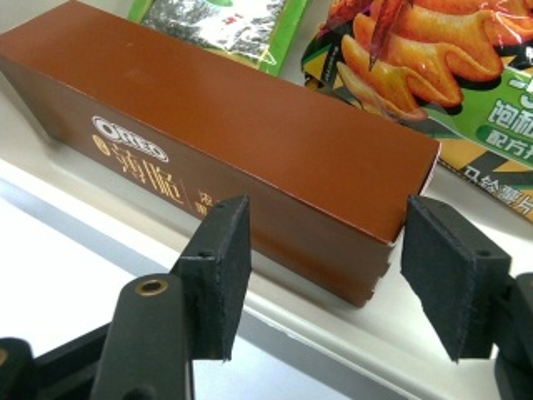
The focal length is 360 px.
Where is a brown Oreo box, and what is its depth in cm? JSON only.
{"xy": [220, 125], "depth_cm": 12.5}
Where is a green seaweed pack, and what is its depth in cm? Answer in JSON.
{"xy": [220, 17], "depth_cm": 19.8}
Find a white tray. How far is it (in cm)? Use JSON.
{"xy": [70, 207], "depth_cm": 14.0}
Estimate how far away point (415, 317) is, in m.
0.14
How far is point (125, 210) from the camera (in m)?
0.17
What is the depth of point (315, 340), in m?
0.12
